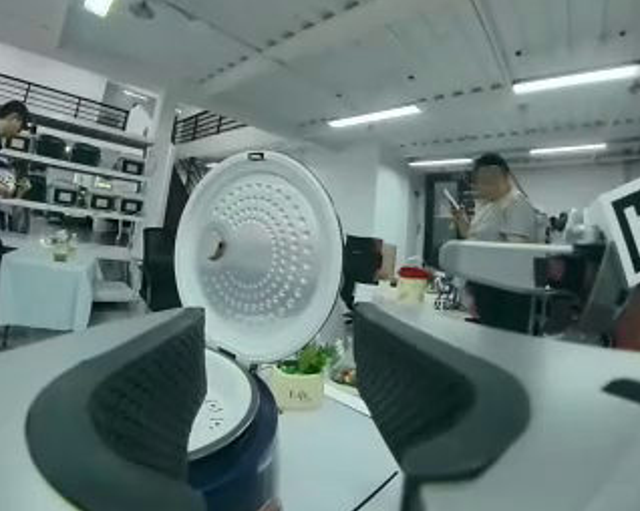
In this picture, how far from the camera is point (145, 157)?
A: 2.96 m
B: 6.36 m
=> A: 2.96 m
Checking: how far is point (210, 43) from my camera right now?
A: 4.69 m
B: 2.33 m
C: 9.44 m
=> B: 2.33 m
What is the distance between the camera and point (490, 228)?
A: 0.84 m
B: 2.94 m
C: 1.57 m
=> C: 1.57 m
Based on this photo, what's the distance between point (61, 103) and point (381, 131)?
A: 7.36 m
B: 47.14 m
C: 13.67 m
D: 25.39 m
=> A: 7.36 m
Depth reading at point (329, 79)?
A: 6.69 m
B: 3.05 m
=> B: 3.05 m
